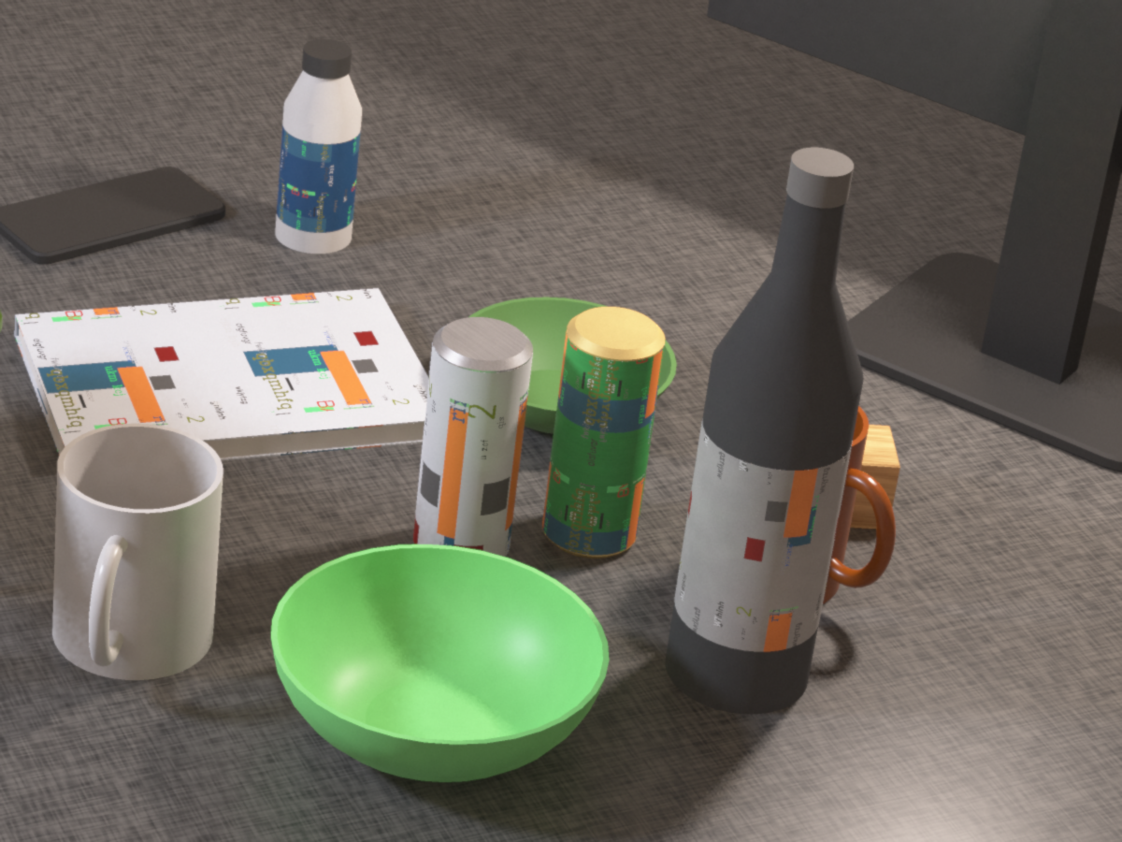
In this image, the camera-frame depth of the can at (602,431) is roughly 170 centimeters.
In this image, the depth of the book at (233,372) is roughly 184 centimeters.
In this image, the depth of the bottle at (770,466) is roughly 156 centimeters.
